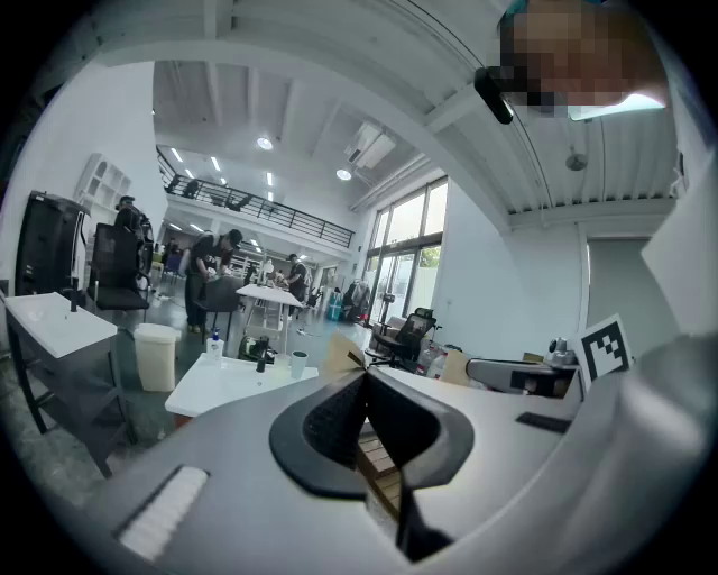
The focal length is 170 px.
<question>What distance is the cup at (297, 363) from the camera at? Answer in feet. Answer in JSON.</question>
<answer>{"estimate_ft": 2.4}</answer>
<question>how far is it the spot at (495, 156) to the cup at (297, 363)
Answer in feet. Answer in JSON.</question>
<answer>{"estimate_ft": 8.6}</answer>
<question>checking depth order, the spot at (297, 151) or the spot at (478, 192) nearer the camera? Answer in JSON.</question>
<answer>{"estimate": "spot at (478, 192)"}</answer>
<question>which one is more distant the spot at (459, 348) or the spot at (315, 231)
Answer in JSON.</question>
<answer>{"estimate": "spot at (315, 231)"}</answer>
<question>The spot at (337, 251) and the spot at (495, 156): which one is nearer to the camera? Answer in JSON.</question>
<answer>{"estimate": "spot at (495, 156)"}</answer>
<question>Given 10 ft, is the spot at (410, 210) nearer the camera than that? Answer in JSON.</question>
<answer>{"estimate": false}</answer>
